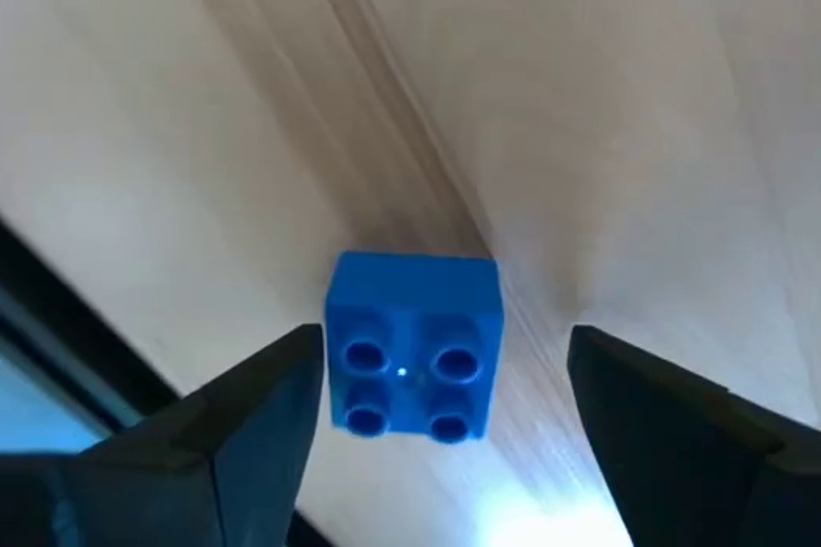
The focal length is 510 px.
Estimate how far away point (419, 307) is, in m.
0.091
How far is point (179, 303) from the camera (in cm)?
12.5
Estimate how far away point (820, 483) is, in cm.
5.0
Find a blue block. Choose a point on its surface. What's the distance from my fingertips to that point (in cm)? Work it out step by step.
Where the fingertips would meet: pixel (450, 348), depth ≈ 10.9 cm
Blue block: pixel (413, 305), depth ≈ 9.1 cm
Ahead = object depth - fingertip depth = 9.1 - 10.9 = -1.8 cm
Right of the fingertips ≈ -0.8 cm
Down from the fingertips ≈ -1.1 cm
Total distance = √(ahead² + right² + down²) = √((-1.8)² + (-0.8)² + (-1.1)²) = 2.3 cm
